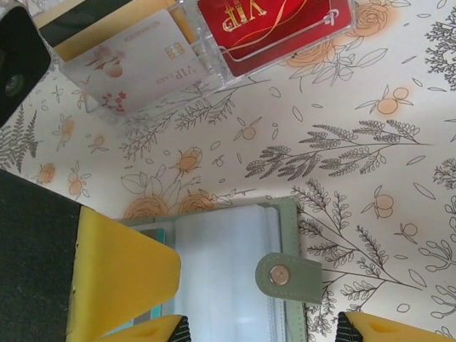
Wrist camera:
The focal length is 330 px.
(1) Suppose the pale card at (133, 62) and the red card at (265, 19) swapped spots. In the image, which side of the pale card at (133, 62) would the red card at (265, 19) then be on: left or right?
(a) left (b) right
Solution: (a)
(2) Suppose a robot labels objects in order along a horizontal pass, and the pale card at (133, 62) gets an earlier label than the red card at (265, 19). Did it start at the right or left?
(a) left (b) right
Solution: (a)
